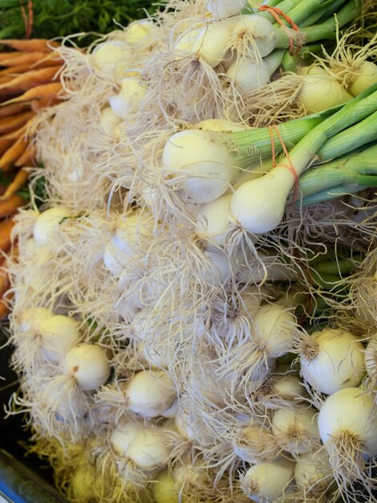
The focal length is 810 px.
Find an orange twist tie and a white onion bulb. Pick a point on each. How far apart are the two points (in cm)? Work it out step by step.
Orange twist tie: at (287, 157), depth ~ 58.2 cm
White onion bulb: at (150, 393), depth ~ 72.0 cm
Offset across the image ~ 22.1 cm
Depth offset = 72.0 - 58.2 = 13.8 cm
Straight-line distance = sqrt(offset across the image**2 + depth offset**2) = sqrt(22.1**2 + 13.8**2) = 26.1 cm
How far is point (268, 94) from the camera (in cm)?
63.3
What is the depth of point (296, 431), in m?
0.631
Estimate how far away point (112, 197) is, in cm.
75.8
